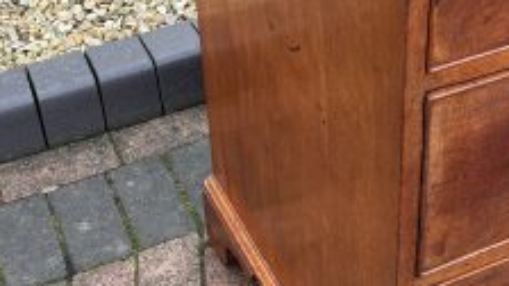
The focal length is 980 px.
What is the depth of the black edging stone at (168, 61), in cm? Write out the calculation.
Opposite edges: (166, 25), (192, 107)
Physical span ≈ 22.5 cm
Apparent span = √((192 − 166)² + (107 − 25)²) = 86 px
Distance from the camera = focal length × physical span / apparent span = 980 × 22.5 / 86 = 256.4 cm
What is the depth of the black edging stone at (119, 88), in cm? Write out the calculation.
Opposite edges: (114, 40), (138, 123)
Physical span ≈ 22.3 cm
Apparent span = √((138 − 114)² + (123 − 40)²) = 86 px
Distance from the camera = focal length × physical span / apparent span = 980 × 22.3 / 86 = 254.1 cm
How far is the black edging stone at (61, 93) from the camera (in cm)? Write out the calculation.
Opposite edges: (54, 56), (78, 140)
Physical span ≈ 22.1 cm
Apparent span = √((78 − 54)² + (140 − 56)²) = 87 px
Distance from the camera = focal length × physical span / apparent span = 980 × 22.1 / 87 = 248.9 cm
